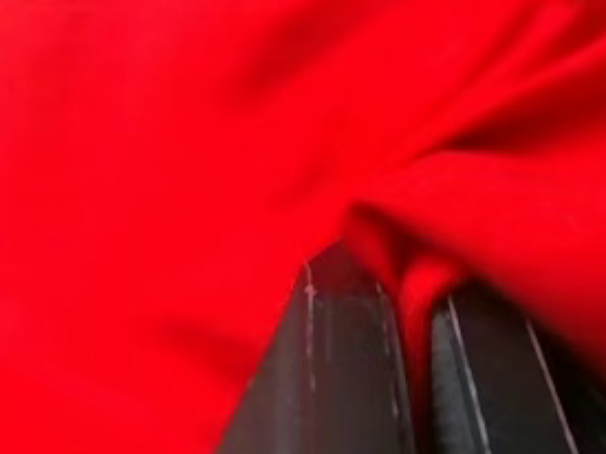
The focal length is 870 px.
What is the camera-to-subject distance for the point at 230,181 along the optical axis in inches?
4.16

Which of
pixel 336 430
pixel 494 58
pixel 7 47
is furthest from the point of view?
pixel 7 47

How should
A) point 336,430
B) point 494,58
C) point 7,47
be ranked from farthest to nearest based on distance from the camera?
1. point 7,47
2. point 494,58
3. point 336,430

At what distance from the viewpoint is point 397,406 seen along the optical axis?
0.214 feet

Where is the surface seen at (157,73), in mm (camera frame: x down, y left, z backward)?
(-20, 19, -113)

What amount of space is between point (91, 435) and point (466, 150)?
5.1cm

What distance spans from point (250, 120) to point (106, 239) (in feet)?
0.076

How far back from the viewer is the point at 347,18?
0.109 metres

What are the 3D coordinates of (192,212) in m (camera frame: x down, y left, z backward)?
(-0.002, 0.013, -0.106)

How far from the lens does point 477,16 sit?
99 millimetres

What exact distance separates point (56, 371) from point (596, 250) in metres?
0.063

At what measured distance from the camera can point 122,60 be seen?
116 millimetres

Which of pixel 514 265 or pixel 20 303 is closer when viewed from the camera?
pixel 514 265

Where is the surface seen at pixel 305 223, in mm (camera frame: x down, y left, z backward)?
(0, 0, -98)

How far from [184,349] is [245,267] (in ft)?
0.037

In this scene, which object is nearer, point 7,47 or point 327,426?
point 327,426

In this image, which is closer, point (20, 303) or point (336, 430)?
point (336, 430)

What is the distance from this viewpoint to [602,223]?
2.87 inches

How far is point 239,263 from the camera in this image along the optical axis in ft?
0.329

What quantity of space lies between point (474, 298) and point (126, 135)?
0.189ft

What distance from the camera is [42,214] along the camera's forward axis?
0.369ft

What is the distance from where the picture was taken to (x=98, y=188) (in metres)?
0.111
